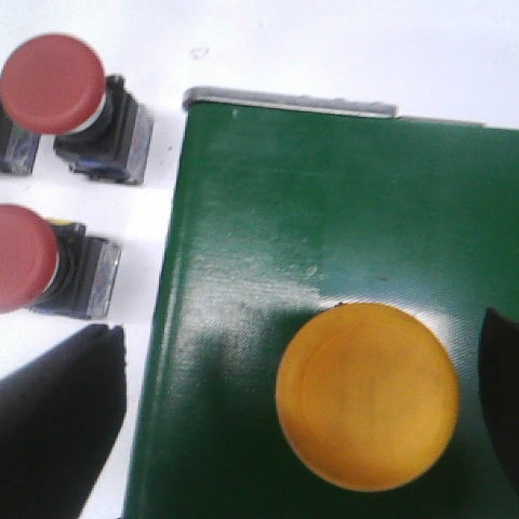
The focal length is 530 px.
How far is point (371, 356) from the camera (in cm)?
11.1
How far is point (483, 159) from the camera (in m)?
0.192
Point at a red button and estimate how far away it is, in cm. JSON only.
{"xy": [5, 242], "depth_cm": 18.4}
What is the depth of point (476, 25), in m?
0.277
